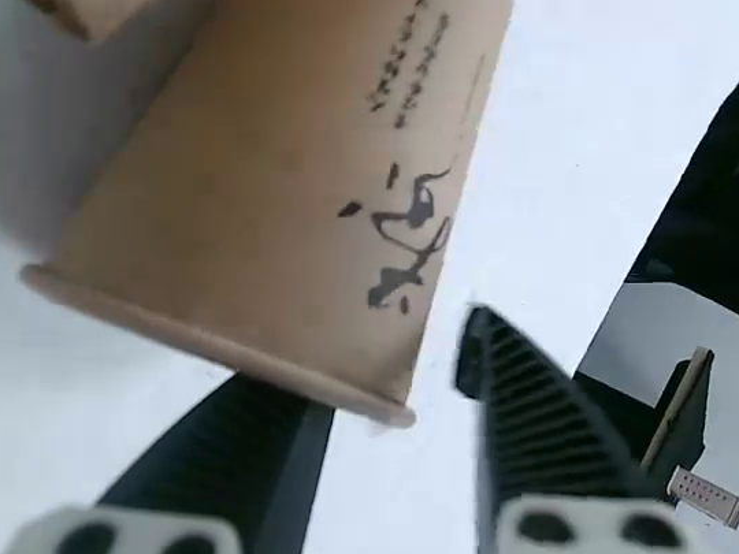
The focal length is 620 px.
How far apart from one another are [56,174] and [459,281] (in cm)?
16.7

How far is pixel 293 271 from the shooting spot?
0.095 meters

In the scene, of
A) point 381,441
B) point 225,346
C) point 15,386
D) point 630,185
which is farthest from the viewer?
point 630,185

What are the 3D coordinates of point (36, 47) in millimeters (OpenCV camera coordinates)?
(-61, -42, 116)

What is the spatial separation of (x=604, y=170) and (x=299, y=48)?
0.276m

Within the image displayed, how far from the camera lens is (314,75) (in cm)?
10.3

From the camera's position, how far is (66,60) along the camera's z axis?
12.1 centimetres

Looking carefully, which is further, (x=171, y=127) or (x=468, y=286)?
(x=468, y=286)

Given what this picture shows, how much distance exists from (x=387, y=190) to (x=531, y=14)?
167 mm

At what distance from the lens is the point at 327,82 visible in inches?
4.04

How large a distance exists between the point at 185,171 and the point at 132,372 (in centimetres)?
7.6

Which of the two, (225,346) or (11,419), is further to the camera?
(11,419)

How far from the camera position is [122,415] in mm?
158

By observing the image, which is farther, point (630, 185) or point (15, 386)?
point (630, 185)

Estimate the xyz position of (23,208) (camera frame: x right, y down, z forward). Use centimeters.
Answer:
(-6.7, -1.3, 12.4)

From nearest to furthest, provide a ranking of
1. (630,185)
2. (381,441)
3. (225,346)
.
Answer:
(225,346) → (381,441) → (630,185)

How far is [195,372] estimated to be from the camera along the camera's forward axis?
17.0 centimetres

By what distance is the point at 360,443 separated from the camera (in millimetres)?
243

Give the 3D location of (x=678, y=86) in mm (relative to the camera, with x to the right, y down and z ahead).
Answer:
(198, -122, 384)

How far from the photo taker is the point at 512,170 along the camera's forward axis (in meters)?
0.263

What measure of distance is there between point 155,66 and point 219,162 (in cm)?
5.0

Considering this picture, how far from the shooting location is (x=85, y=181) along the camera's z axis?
0.131m

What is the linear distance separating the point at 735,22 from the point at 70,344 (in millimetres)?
480
